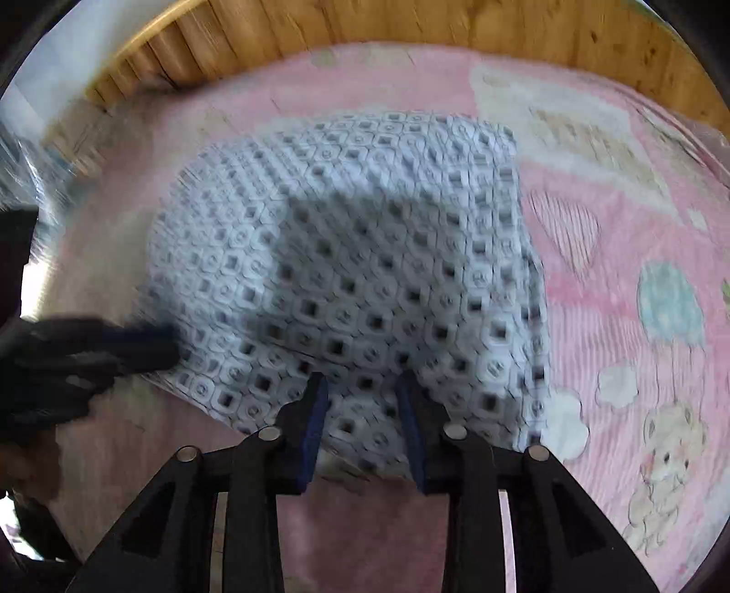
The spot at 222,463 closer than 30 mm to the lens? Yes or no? no
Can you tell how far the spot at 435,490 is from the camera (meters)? 0.063 m
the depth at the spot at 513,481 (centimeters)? 6.0 cm
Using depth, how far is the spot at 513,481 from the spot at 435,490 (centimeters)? 2.3 cm
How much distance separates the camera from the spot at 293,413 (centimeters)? 8.6 cm
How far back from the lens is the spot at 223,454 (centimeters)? 6.9 cm
